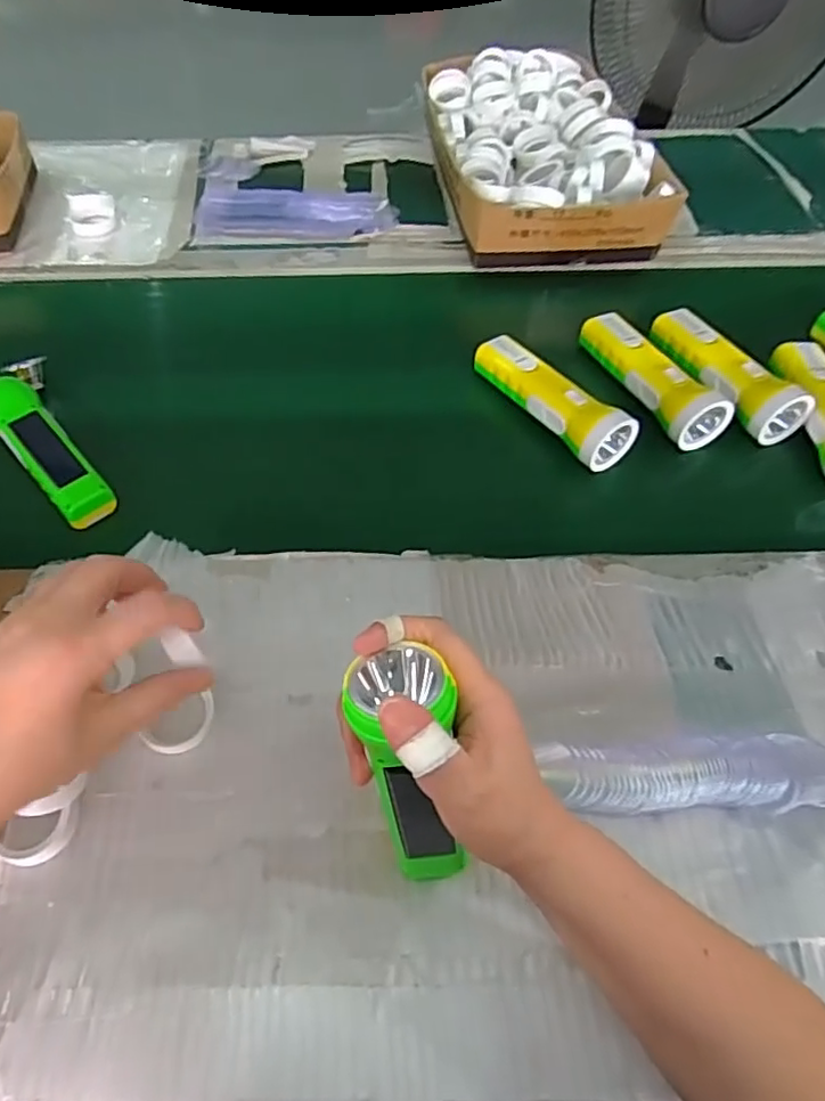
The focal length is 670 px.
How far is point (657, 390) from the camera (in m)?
0.59
